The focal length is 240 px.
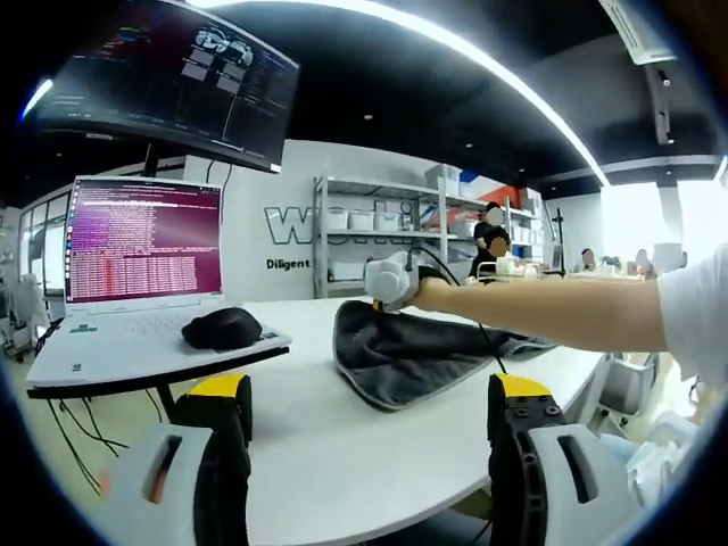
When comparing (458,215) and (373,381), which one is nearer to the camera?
(373,381)

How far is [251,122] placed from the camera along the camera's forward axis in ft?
1.32

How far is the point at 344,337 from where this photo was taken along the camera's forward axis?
0.50 m

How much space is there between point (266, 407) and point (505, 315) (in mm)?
361

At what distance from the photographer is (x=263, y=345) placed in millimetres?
249

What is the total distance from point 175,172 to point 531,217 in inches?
258.21

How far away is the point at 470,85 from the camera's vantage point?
2031 mm

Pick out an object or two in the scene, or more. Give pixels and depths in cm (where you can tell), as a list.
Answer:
- bench [341,444]: 23.4 cm
- towel [410,353]: 46.6 cm
- laptop [137,284]
- black mouse [222,328]: 21.9 cm

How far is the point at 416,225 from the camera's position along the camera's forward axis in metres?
3.52

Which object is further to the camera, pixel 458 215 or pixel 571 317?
pixel 458 215

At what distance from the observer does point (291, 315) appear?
35.95 inches

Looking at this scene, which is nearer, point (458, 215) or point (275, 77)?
point (275, 77)

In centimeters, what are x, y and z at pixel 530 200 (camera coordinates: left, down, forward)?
(-373.8, -166.5, 447.4)

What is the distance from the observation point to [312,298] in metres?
2.98

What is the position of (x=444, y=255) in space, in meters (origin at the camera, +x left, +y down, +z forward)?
(-0.959, -0.222, 2.964)

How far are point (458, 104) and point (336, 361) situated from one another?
3.27 metres

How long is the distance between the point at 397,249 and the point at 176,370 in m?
3.36

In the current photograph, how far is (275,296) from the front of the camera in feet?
9.22
